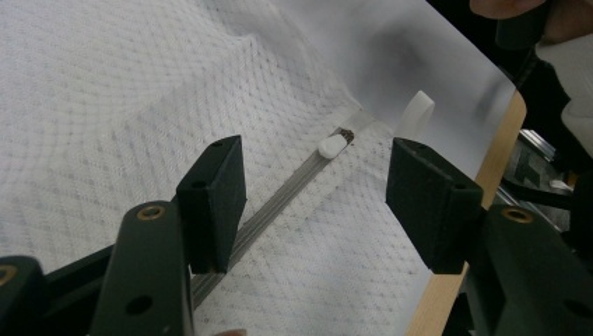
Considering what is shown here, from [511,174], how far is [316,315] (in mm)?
1530

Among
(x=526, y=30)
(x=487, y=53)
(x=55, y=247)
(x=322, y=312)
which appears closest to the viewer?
(x=55, y=247)

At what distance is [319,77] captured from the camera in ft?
0.621

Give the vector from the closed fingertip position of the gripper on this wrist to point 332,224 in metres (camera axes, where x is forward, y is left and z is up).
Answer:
(0.051, -0.014, -0.034)

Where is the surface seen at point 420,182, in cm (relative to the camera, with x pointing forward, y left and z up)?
(9.2, -3.7, -0.4)

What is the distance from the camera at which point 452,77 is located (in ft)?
0.844

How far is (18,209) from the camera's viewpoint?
11.7 centimetres

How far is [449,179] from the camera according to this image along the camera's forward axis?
0.263ft

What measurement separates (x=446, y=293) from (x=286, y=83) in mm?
160

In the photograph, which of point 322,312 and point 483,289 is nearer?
point 483,289

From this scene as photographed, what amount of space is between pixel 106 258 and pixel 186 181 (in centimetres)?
2.5

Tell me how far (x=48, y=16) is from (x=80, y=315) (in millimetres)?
162

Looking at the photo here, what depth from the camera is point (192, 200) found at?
3.07 inches

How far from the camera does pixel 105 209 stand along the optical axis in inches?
5.00

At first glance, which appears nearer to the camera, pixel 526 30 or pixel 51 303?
pixel 51 303

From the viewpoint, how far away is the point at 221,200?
0.085 m

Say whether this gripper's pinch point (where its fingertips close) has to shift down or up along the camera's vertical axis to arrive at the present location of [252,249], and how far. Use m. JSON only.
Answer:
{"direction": "down", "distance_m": 0.042}

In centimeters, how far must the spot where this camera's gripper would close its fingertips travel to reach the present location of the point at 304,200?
5.0

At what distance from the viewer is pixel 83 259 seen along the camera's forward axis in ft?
0.227

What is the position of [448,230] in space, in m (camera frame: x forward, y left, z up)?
(0.081, -0.041, -0.017)

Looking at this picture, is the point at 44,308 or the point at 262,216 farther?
the point at 262,216

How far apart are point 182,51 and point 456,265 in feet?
0.553

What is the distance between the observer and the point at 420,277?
0.167m

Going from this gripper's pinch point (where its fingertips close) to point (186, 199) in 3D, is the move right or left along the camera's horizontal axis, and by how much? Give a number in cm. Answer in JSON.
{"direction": "left", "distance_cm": 3.3}

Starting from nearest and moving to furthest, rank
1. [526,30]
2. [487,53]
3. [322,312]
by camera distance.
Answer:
[322,312], [526,30], [487,53]

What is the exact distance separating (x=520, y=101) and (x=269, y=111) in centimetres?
28.8

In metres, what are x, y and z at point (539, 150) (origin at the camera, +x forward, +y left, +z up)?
(1.484, -1.196, 0.088)
